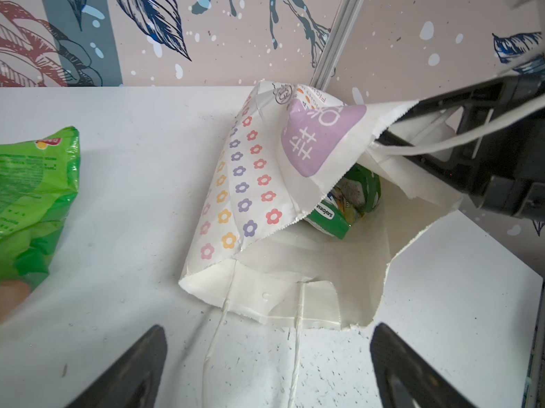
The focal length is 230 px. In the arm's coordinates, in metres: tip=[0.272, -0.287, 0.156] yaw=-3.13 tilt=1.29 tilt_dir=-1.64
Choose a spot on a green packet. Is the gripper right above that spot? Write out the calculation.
Green packet: pixel (7, 188)
Where the gripper would land: (216, 400)
Gap right in the picture ≈ -0.201 m
Gap up in the picture ≈ 0.113 m
Picture right, in the arm's axes = (cos(yaw), sin(yaw)) = (cos(-3.13), sin(-3.13)) = (-1.000, -0.012)
Picture up, in the arm's axes = (-sin(yaw), cos(yaw)) = (0.012, -1.000)
Move = gap right * picture right + gap up * picture up = -0.201 * (-1.000, -0.012) + 0.113 * (0.012, -1.000) = (0.202, -0.111) m
Goal = tip + move = (0.272, -0.287) + (0.202, -0.111) = (0.474, -0.398) m
Length of the move = sqrt(0.202^2 + (-0.111)^2) = 0.230 m
Lined up (within 0.02 m)? 0.230 >= 0.02, so no
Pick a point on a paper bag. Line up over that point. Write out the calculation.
Paper bag: pixel (300, 138)
Where the gripper would land: (216, 400)
Gap right in the picture ≈ 0.024 m
Gap up in the picture ≈ 0.138 m
Picture right, in the arm's axes = (cos(yaw), sin(yaw)) = (cos(-3.13), sin(-3.13)) = (-1.000, -0.012)
Picture up, in the arm's axes = (-sin(yaw), cos(yaw)) = (0.012, -1.000)
Move = gap right * picture right + gap up * picture up = 0.024 * (-1.000, -0.012) + 0.138 * (0.012, -1.000) = (-0.022, -0.138) m
Goal = tip + move = (0.272, -0.287) + (-0.022, -0.138) = (0.250, -0.425) m
Length of the move = sqrt((-0.022)^2 + (-0.138)^2) = 0.140 m
Lined up before the move (within 0.02 m)? 0.140 >= 0.02, so no
